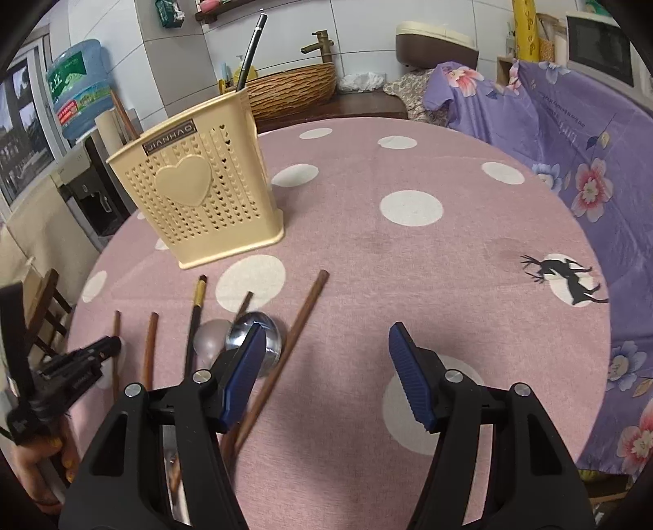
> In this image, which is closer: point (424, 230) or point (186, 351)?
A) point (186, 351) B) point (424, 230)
A)
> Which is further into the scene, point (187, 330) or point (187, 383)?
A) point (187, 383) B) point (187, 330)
B)
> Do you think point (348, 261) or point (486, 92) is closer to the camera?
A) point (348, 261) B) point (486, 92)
A)
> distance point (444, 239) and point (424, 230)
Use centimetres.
2.3cm
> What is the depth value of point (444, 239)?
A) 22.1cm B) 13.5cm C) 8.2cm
A)
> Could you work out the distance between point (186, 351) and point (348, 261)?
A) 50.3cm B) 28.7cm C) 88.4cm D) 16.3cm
D)
